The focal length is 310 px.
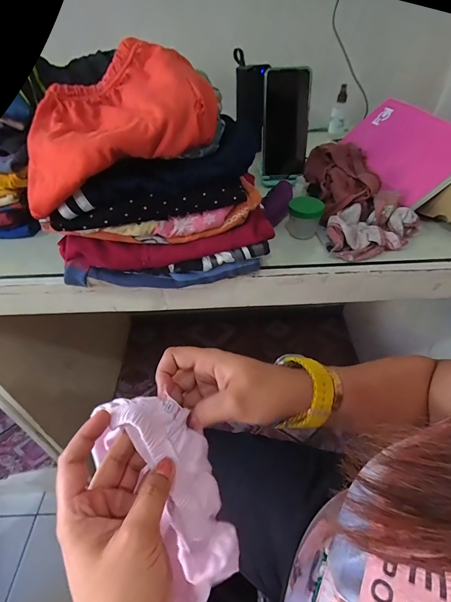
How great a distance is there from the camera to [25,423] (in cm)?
65.2

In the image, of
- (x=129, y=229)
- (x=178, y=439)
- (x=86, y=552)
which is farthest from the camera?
(x=129, y=229)

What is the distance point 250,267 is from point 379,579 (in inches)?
12.04

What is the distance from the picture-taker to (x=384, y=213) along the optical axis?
1.444 ft

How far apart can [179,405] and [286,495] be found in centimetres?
29.1

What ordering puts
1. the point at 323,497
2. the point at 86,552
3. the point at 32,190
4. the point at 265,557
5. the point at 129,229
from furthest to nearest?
1. the point at 323,497
2. the point at 265,557
3. the point at 129,229
4. the point at 32,190
5. the point at 86,552

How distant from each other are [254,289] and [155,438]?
0.24 metres

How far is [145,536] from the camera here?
0.20 m

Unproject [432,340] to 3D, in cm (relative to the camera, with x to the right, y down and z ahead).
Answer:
(51.1, 9.8, 76.8)

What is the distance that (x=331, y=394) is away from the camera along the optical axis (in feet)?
0.94

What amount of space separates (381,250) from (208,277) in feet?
0.79

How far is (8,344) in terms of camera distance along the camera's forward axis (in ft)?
1.87

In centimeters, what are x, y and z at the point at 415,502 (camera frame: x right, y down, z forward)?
(10.7, 11.4, 17.5)

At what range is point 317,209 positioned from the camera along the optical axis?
1.413 ft

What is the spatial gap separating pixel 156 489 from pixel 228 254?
249 millimetres

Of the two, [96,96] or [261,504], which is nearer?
[96,96]

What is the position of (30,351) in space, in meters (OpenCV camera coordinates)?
(-0.393, 0.101, 0.627)

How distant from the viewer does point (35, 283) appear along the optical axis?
41.5 centimetres

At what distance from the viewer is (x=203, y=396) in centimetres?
29.8

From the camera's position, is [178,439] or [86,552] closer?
[86,552]

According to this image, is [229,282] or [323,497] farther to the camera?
[323,497]

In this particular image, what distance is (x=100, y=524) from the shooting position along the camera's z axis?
203mm

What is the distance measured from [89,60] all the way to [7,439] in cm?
109.1
